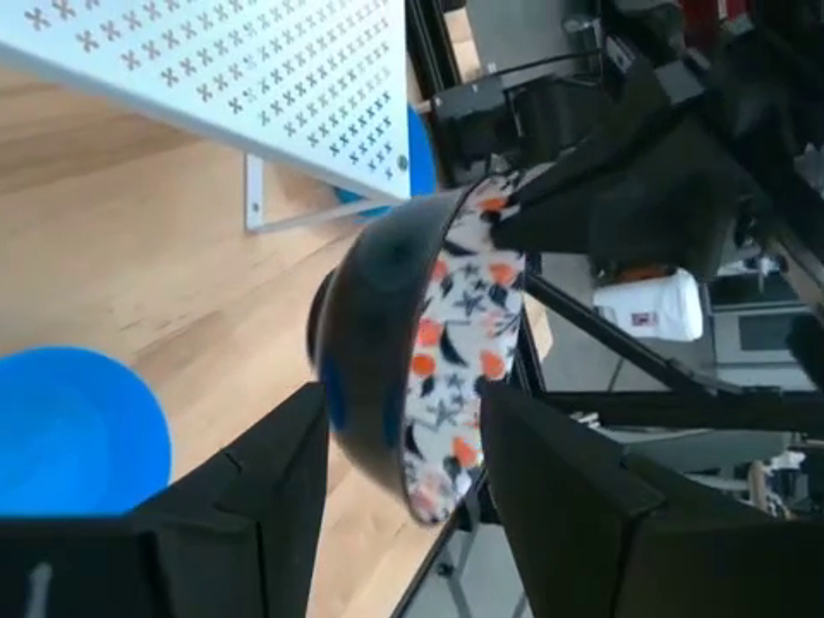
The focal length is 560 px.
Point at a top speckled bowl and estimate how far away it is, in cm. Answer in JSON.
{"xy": [416, 308], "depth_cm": 14.2}
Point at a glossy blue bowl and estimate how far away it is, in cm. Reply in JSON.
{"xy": [42, 440], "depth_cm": 29.0}
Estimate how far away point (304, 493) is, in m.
0.080
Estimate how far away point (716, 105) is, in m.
0.185
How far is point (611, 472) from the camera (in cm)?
6.9
